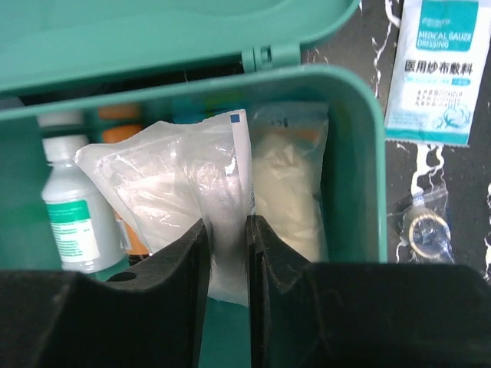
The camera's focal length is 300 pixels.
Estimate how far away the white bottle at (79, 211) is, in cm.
20.9
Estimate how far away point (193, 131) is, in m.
0.137
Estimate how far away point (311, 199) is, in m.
0.175
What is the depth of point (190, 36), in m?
0.114
